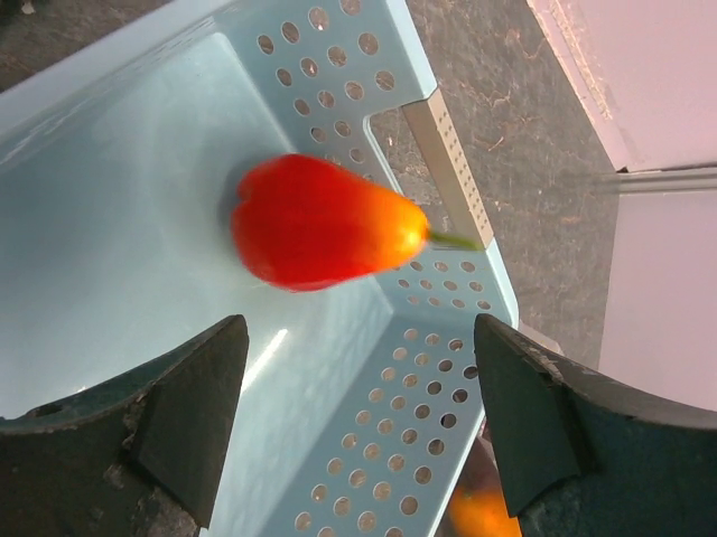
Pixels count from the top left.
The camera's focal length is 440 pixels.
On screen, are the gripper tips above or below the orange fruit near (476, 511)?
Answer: above
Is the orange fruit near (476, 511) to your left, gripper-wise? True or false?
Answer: false
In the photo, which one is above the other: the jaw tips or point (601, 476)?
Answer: the jaw tips
